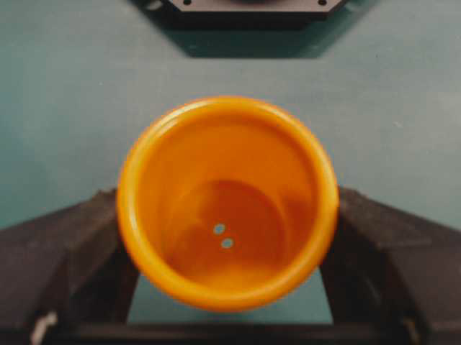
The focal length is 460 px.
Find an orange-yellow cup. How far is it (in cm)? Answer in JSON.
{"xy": [227, 190], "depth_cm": 15.6}
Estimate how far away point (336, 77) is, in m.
0.243
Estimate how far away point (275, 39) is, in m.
0.254
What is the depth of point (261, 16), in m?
0.242
